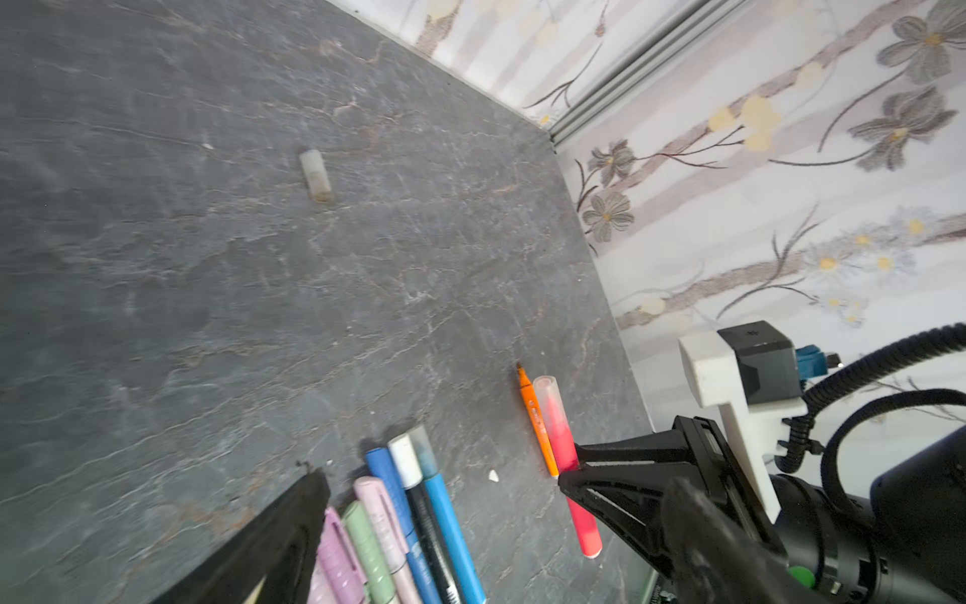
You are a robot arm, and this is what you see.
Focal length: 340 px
Compute the distance between the fingertips and the loose pale cap at <316, 175>. (Unit: millimeters)
Answer:
~254 millimetres
